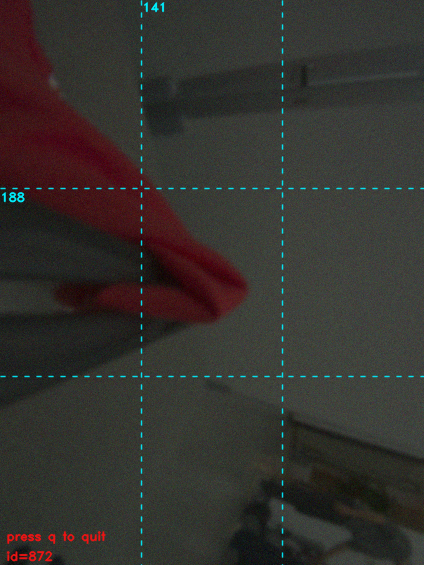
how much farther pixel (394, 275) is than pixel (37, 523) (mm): 326
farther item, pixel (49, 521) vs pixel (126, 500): pixel (126, 500)
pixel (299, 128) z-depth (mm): 539
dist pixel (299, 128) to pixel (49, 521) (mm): 691
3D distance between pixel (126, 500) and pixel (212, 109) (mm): 716
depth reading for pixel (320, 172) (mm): 567
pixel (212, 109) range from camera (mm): 586
